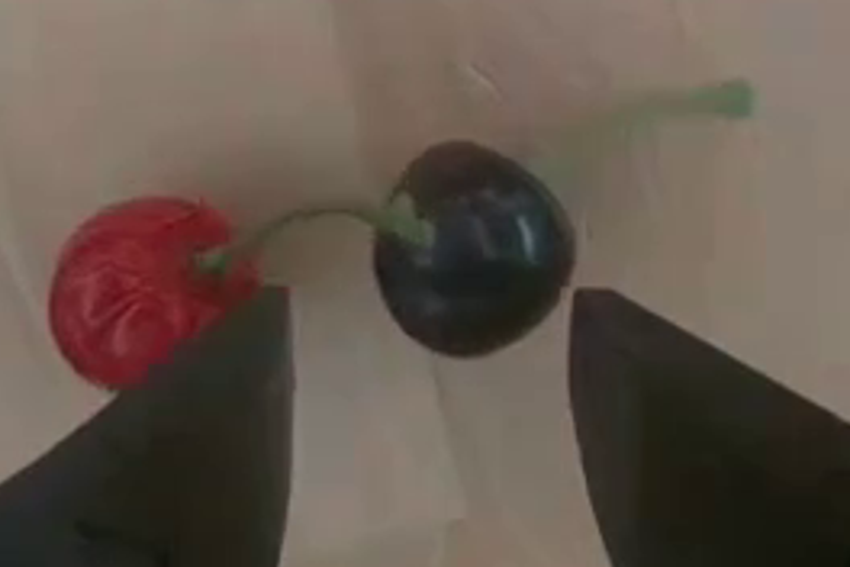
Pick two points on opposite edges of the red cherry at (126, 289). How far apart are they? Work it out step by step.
Real size ≈ 2.7 cm
Edges: (57, 343), (225, 214)
Size in the image = √((225 - 57)² + (343 - 214)²) = 212 px
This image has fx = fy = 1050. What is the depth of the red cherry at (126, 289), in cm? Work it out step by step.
Distance = focal length × real size / size in the image = 1050 × 2.7 / 212 = 13.4 cm
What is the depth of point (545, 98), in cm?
14.0
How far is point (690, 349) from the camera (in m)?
0.088
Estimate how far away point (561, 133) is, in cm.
14.1
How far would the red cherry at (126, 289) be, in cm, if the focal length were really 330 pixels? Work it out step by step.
Distance = focal length × real size / size in the image = 330 × 2.7 / 212 = 4.2 cm
